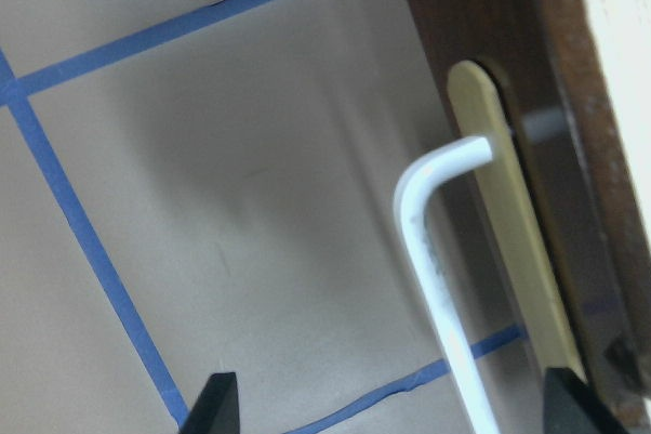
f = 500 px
Q: How far would the fingers have to move in a straight line to touch the white bent handle @ x=432, y=254?
A: It's 48 millimeters.
